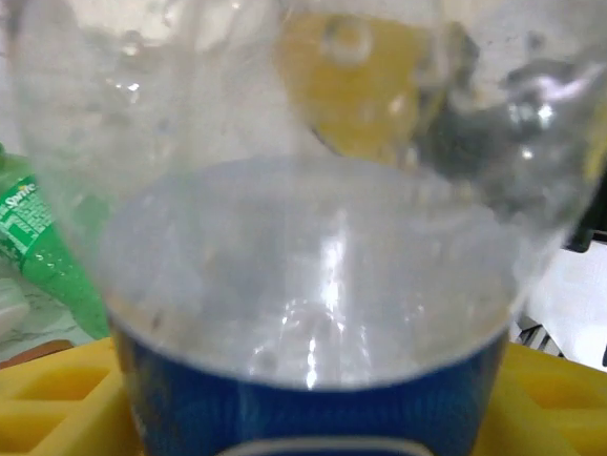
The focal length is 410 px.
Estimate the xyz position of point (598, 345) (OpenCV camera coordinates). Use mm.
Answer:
(390, 155, 544)

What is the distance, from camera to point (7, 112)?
28.9 cm

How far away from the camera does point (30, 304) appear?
240mm

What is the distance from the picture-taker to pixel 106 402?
0.205ft

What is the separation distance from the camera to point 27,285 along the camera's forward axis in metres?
0.238

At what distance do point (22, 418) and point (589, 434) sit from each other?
0.270ft

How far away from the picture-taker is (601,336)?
1.770 feet

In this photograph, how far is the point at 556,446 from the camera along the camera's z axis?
54mm

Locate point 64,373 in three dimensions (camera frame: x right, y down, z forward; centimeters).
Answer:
(-4.2, 2.6, 7.2)

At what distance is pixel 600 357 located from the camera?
1.793 ft

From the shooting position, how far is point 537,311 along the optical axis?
58.5 cm

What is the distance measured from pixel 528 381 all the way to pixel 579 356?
615 mm

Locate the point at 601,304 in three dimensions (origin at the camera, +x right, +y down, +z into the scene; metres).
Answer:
(0.384, 0.098, 0.529)

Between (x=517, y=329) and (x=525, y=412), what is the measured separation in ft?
1.936

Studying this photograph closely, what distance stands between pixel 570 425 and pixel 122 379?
0.068m

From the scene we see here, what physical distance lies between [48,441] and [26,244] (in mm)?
193

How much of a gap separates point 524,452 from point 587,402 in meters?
0.016

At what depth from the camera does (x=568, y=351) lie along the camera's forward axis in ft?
1.871
